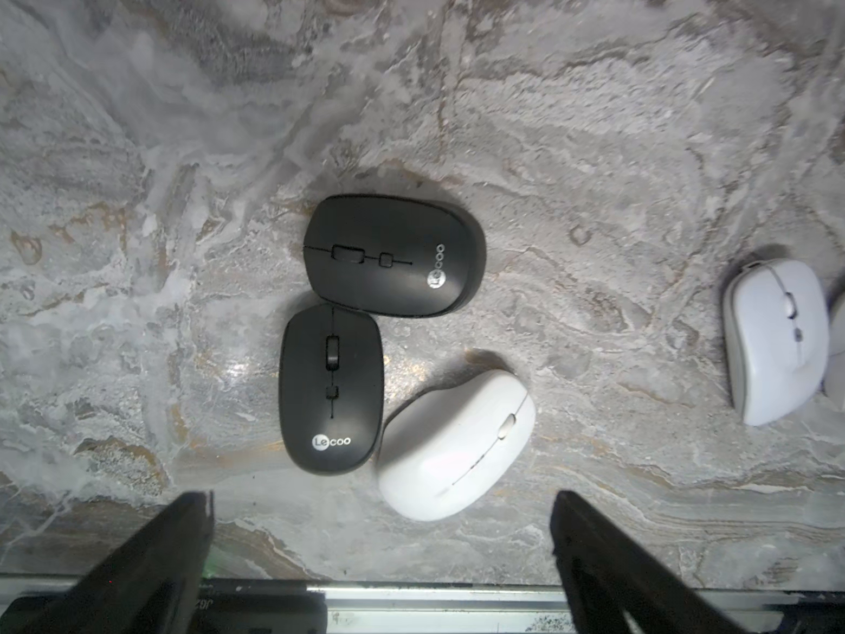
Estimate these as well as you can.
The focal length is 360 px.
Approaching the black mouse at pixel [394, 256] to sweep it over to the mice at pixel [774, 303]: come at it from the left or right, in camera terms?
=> left
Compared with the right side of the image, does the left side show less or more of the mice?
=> less
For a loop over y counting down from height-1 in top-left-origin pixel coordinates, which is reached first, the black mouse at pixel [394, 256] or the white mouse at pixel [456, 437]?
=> the white mouse
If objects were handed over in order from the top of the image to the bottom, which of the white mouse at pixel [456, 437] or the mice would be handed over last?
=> the white mouse
